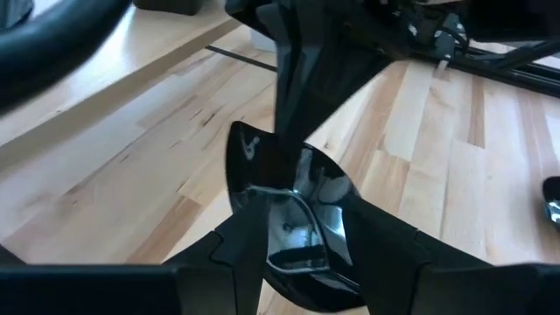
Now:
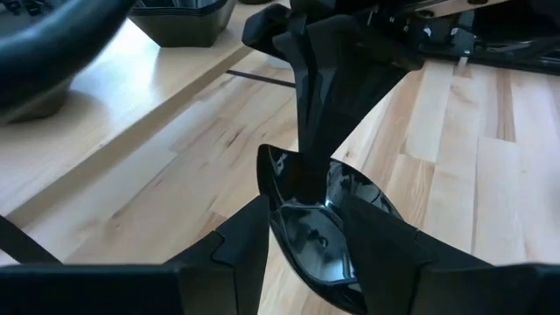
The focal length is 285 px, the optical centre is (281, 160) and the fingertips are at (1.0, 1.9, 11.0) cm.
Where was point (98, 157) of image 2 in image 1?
[54, 124]
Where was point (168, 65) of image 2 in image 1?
[145, 29]
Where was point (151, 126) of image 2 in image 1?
[119, 96]
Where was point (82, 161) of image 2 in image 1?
[34, 127]
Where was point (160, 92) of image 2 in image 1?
[134, 58]
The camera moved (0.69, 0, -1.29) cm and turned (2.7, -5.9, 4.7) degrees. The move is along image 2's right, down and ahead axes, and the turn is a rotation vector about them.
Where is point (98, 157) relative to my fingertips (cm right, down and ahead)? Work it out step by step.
Match in image 1: (54, 124)
Lens distortion: small
Without the rotation = (54, 124) rotated by (-2.7, 5.9, -4.7) degrees = (98, 156)
Shift in y = 156 - 157 = -1 px, too small to triangulate
Depth by eye: about 17.0 cm
Right of the camera: about -11.1 cm
Down from the camera: about -0.2 cm
From the fingertips = (right, down, depth) - fingertips = (-11.1, -0.2, 17.0) - (1.0, 1.9, 11.0) = (-12.1, -2.1, 6.0) cm
Between the fingers? no
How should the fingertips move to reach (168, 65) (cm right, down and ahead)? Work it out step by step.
Match in image 1: (145, 29)
Lens distortion: small
Without the rotation = (145, 29) rotated by (-2.7, 5.9, -4.7) degrees = (173, 60)
Shift in x = 173 - 168 = 5 px, too small to triangulate
Depth by eye: about 24.4 cm
Right of the camera = (x - centre x) * depth / focal length = (168 - 281) * 24.4 / 285 = -9.7 cm
Down from the camera = (y - centre y) * depth / focal length = (65 - 160) * 24.4 / 285 = -8.1 cm
From the fingertips = (right, down, depth) - fingertips = (-9.7, -8.1, 24.4) - (1.0, 1.9, 11.0) = (-10.7, -10.0, 13.4) cm
Between the fingers? no
